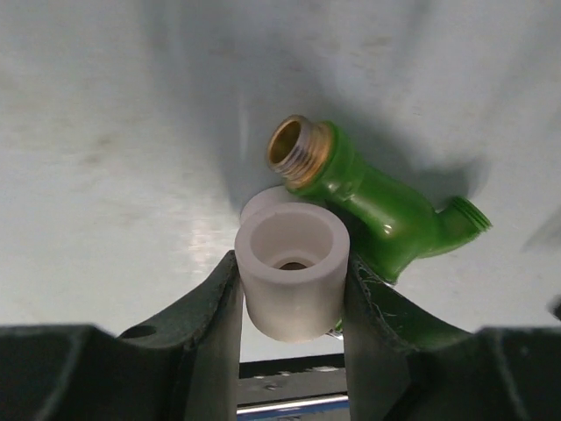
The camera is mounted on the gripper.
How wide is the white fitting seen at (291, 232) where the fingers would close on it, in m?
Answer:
Somewhere near 0.031 metres.
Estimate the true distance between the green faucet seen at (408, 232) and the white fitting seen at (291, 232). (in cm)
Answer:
It comes to 4.7 centimetres.
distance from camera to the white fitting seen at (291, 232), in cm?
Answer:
Roughly 12.4 centimetres from the viewpoint.
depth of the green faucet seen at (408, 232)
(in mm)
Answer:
That's 143 millimetres.
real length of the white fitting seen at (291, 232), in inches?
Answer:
Maybe 1.7 inches.
